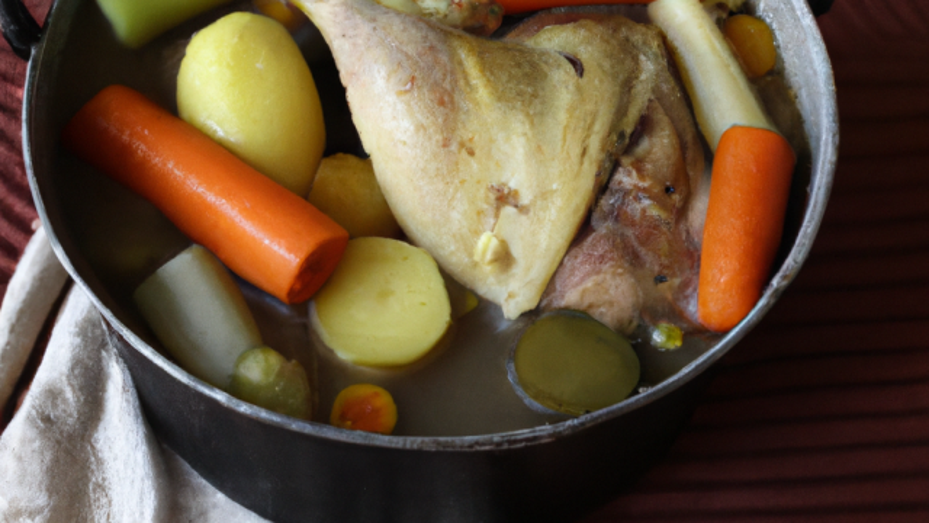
The vector from the small round carrot ball at <365, 408> to the whole carrot at <208, 193> has a length of 9.0 cm.
The small round carrot ball at <365, 408> is at a depth of 38.5 cm.
The camera sees the whole carrot at <208, 193> at a depth of 40.3 cm.
Seen from the camera, of the spot at pixel <193, 298> and the spot at pixel <907, 398> the further one is the spot at pixel <907, 398>.
The distance between the lens and the white root vegetable at <199, 314> is 38.9 cm.
In camera coordinates, the spot at pixel <636, 87> has a depth of 41.4 cm.
Judging by eye, the spot at pixel <360, 259> is 40.6 cm from the camera.
